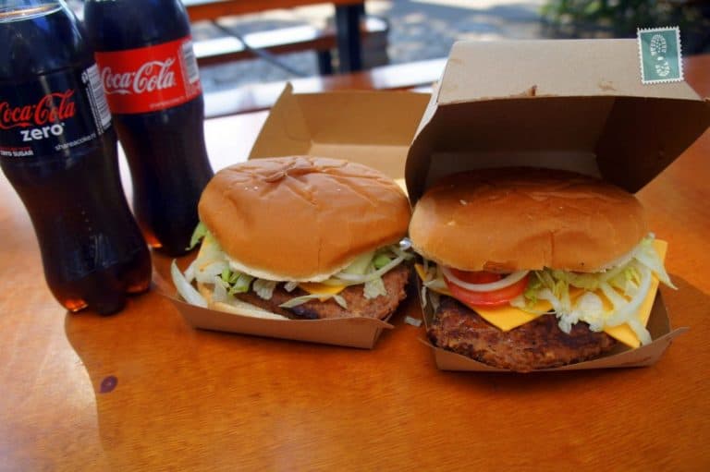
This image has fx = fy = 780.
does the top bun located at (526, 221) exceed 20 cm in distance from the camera Yes
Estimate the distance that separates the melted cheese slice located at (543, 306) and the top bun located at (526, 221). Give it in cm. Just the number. 4.2
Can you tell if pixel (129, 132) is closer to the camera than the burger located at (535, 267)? No
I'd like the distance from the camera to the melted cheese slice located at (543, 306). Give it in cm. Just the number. 37.1
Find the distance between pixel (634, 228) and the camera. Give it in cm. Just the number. 36.9
